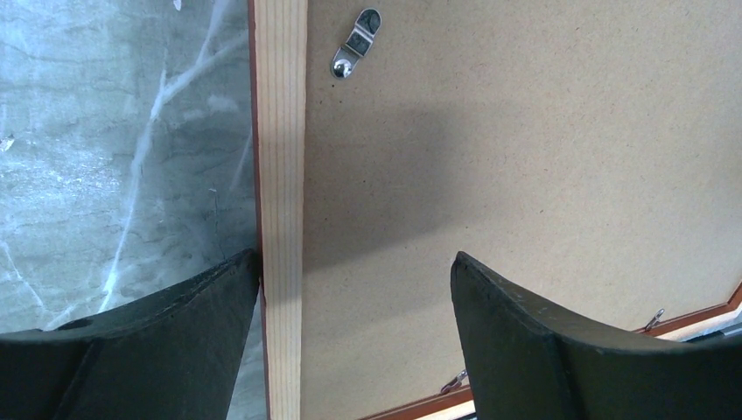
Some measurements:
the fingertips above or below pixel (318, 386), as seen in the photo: Above.
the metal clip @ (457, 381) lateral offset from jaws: Right: 0.062 m.
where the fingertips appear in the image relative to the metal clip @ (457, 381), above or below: Above.
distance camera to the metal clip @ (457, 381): 0.242 m.
